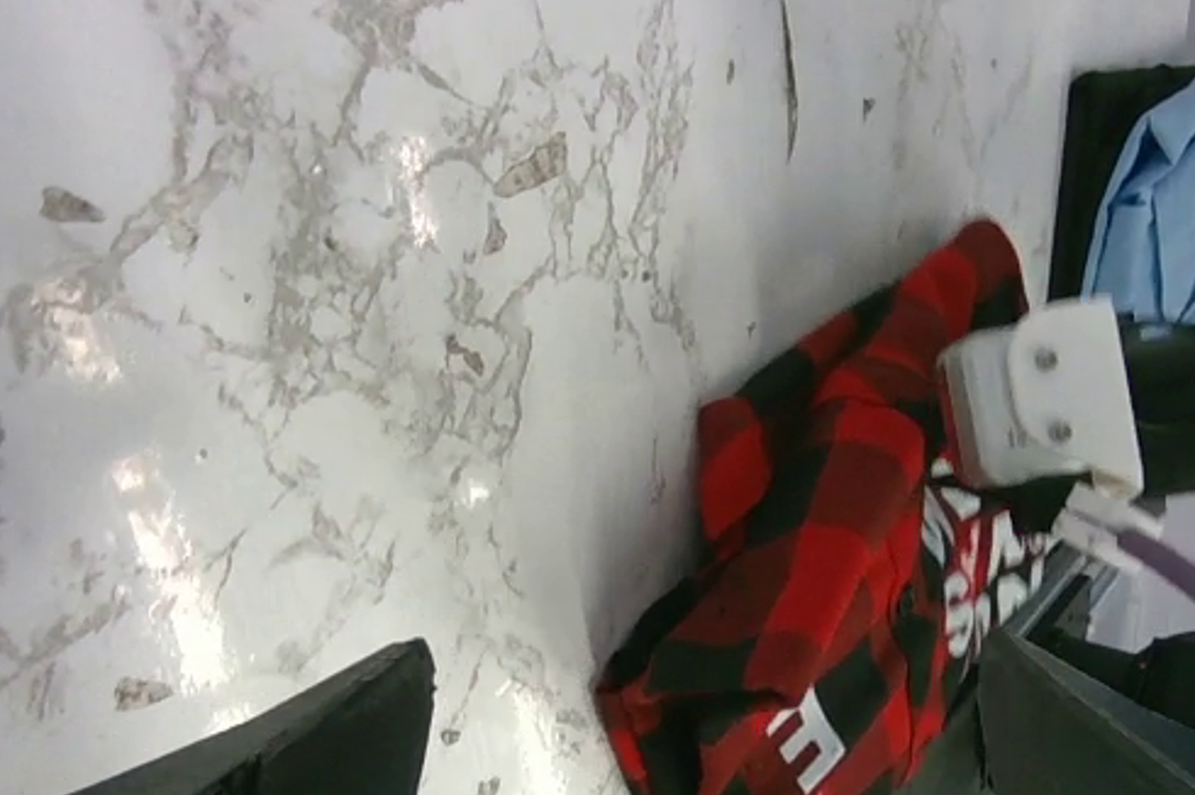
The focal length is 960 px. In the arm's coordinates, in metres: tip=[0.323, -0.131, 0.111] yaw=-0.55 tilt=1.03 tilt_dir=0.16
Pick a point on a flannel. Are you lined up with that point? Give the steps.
Flannel: pixel (781, 688)
Where the gripper would land if lowered vertically: (333, 542)
Offset right in the image ≈ 0.098 m
Offset up in the image ≈ -0.056 m
Image right, in the arm's axes = (cos(yaw), sin(yaw)) = (cos(-0.55), sin(-0.55)) = (0.853, -0.523)
Image up, in the arm's axes = (-sin(yaw), cos(yaw)) = (0.523, 0.853)
Move = offset right × image right + offset up × image up = 0.098 × (0.853, -0.523) + (-0.056) × (0.523, 0.853) = (0.054, -0.099) m
Target = tip + move = (0.323, -0.131) + (0.054, -0.099) = (0.377, -0.230) m
Length of the move = √(0.054² + (-0.099)²) = 0.113 m
Lined up (within 0.02 m)? 0.113 ≥ 0.02, so no
